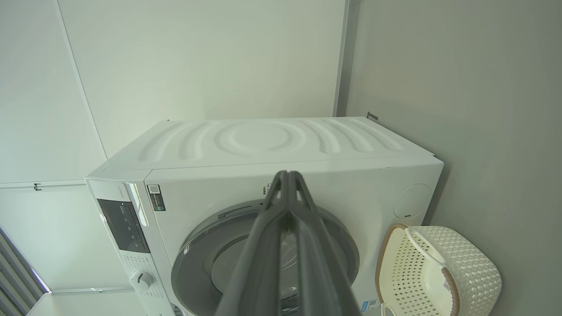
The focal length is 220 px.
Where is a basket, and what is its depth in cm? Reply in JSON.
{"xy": [422, 274], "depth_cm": 59.7}
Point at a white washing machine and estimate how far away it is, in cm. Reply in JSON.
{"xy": [178, 189], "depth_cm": 43.6}
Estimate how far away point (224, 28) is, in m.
0.831
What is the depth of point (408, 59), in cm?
65.0
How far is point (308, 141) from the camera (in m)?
0.616
